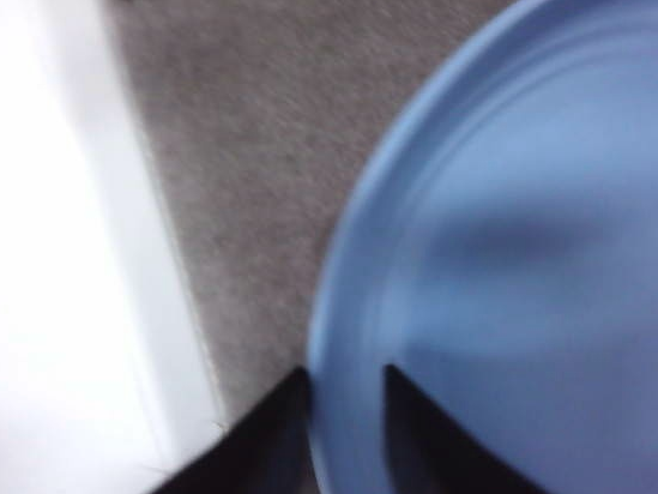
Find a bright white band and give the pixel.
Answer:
(46,269)

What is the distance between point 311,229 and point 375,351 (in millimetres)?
39

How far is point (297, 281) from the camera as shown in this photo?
0.149 m

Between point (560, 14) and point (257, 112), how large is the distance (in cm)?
7.6

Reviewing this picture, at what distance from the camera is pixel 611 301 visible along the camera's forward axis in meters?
0.135

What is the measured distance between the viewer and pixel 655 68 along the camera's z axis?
127mm

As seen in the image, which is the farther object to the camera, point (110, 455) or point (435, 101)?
point (110, 455)

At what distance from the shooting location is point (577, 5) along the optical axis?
118mm

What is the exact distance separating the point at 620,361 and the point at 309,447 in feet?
0.271

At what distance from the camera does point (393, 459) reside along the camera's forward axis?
0.347 feet

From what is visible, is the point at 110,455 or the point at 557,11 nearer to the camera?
the point at 557,11

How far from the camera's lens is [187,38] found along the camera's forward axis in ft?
0.466

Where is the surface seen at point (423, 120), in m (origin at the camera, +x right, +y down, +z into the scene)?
(0.021, -0.028, 0.119)

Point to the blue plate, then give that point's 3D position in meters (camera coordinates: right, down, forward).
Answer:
(527,269), at (0.049, 0.005, 0.132)

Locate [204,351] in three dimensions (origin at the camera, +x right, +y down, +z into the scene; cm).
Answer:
(-3.4, 2.9, 14.9)

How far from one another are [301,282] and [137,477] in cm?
7.0

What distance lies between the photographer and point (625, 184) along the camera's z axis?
131mm

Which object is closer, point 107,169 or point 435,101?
point 435,101

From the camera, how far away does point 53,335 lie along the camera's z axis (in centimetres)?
14.6
